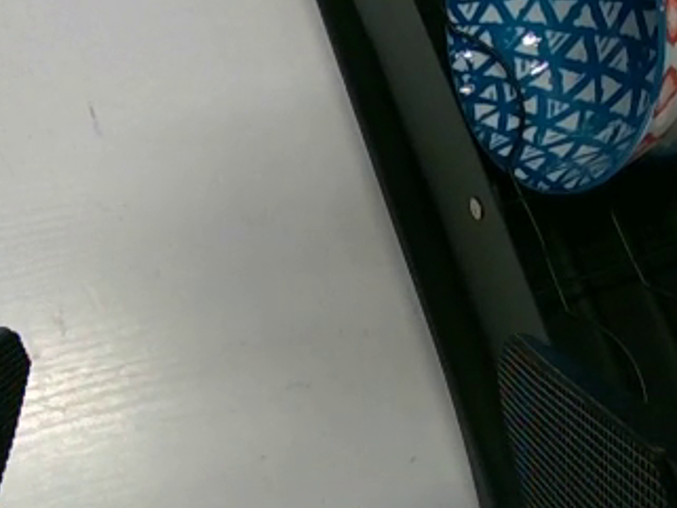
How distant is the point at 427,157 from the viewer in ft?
1.057

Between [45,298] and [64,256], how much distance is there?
20mm

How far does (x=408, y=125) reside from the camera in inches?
13.05

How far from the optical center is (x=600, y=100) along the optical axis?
30.3cm

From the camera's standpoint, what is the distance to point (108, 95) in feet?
1.233

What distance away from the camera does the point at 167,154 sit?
0.374 metres

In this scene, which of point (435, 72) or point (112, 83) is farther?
point (112, 83)

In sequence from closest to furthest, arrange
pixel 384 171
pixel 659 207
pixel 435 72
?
1. pixel 435 72
2. pixel 384 171
3. pixel 659 207

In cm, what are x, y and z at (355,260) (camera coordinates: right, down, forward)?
(0.7, 0.3, 37.6)

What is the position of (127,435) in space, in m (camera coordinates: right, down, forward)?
(-0.088, 0.076, 0.340)

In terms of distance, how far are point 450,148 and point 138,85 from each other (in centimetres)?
16.1

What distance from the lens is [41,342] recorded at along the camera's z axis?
344 mm

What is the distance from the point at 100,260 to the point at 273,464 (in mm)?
116

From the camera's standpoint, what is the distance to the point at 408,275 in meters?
0.379

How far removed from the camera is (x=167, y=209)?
1.206ft

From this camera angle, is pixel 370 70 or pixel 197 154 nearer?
pixel 370 70

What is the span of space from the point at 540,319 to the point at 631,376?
109mm

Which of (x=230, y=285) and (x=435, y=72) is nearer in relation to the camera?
(x=435, y=72)

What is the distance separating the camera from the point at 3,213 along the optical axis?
35.4 cm

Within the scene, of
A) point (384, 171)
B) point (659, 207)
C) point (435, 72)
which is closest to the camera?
point (435, 72)

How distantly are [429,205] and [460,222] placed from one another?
0.025 m

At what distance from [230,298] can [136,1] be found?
15.2cm

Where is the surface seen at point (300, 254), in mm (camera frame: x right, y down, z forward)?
(-18, 0, 373)
